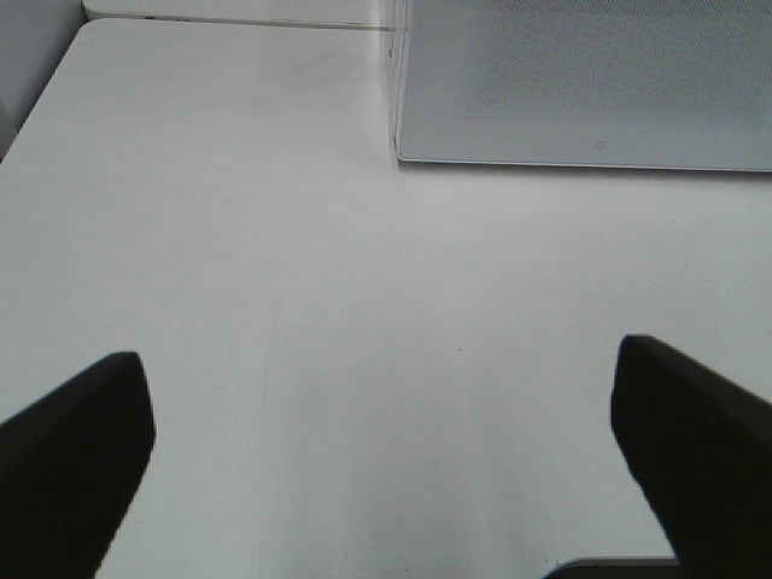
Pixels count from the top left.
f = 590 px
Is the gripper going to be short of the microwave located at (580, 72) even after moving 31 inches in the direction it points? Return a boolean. false
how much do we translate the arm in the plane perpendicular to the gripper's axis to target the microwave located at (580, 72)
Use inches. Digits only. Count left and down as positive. -6.3, -1.8
